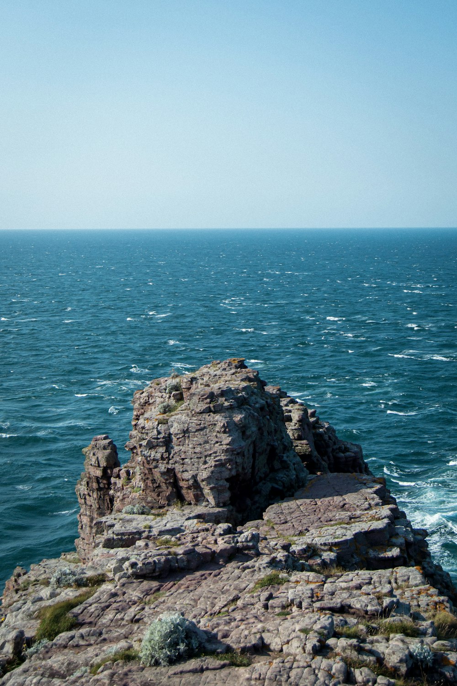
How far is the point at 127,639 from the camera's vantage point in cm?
1811

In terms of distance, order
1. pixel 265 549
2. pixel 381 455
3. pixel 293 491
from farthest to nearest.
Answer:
pixel 381 455 > pixel 293 491 > pixel 265 549

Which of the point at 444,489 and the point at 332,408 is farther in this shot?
the point at 332,408

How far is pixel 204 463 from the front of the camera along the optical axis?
2756cm

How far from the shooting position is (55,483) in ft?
171

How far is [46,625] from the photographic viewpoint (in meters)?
19.0

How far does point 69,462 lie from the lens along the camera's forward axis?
55.3 meters

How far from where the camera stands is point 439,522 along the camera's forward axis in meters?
43.4

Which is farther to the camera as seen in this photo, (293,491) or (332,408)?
(332,408)

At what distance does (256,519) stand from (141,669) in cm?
1274

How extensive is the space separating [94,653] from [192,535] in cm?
708

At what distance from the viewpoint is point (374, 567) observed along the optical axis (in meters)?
23.8

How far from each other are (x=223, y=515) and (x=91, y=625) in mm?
8667

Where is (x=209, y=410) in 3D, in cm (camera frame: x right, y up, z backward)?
(-90, -327, -2858)

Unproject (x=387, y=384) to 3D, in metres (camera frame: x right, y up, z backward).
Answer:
(19.90, -5.21, -73.69)

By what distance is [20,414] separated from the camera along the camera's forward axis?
65.4m

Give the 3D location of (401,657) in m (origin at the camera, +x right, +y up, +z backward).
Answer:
(4.66, -8.50, -15.90)

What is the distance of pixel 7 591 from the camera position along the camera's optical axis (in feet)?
89.5

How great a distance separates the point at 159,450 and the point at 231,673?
1338 cm

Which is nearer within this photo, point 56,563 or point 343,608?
point 343,608

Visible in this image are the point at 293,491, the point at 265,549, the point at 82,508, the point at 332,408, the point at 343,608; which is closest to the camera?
the point at 343,608

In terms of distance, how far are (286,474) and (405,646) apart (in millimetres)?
14775

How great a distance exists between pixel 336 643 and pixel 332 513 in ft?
34.7
